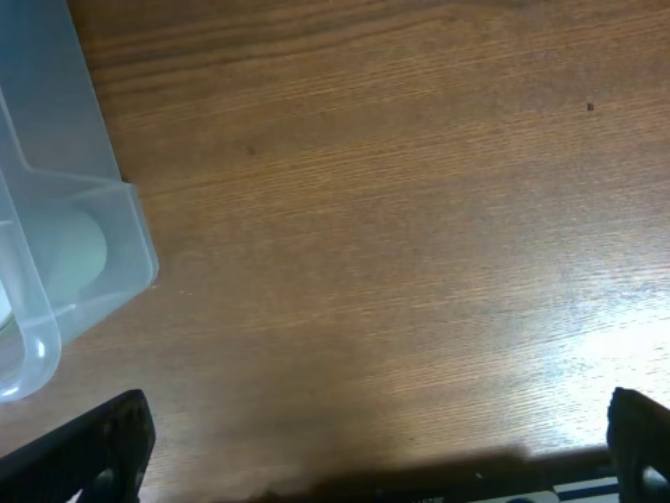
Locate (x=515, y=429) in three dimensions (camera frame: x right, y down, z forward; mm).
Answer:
(133, 131, 322)

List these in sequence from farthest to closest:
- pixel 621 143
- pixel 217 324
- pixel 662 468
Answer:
pixel 217 324 > pixel 621 143 > pixel 662 468

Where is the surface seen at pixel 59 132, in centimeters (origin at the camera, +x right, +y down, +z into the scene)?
(-18.1, -7.9, 31.1)

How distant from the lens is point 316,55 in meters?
0.294

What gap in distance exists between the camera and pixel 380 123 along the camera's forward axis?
29.6cm

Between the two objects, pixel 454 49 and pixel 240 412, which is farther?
pixel 240 412

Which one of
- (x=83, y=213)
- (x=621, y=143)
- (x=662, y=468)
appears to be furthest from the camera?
(x=83, y=213)

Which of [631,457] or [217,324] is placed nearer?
[631,457]

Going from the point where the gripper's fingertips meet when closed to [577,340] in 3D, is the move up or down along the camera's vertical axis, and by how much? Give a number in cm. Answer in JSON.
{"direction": "down", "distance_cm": 2.8}

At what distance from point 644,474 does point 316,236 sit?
25.3 cm

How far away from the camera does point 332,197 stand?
309mm

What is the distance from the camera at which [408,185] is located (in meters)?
0.301

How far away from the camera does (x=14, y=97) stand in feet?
0.984

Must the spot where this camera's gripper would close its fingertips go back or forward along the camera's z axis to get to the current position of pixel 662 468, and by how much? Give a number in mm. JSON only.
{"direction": "back", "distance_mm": 25}

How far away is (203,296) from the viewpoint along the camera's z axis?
1.088ft

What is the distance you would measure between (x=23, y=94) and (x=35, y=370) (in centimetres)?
20.2

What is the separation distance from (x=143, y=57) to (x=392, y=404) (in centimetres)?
29.4

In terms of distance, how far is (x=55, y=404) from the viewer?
0.361m

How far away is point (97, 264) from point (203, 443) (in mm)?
154

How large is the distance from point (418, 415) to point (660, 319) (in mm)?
184

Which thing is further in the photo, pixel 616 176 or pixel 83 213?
pixel 83 213

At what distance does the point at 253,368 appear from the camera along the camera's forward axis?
337mm

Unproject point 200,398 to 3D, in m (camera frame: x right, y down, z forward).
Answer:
(-0.100, 0.110, 0.346)

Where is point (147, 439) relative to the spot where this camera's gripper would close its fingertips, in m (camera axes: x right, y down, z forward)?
(-0.047, 0.005, 0.005)

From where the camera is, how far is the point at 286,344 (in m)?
0.331

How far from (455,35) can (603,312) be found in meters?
0.211

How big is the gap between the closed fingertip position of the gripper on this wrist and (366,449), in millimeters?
269
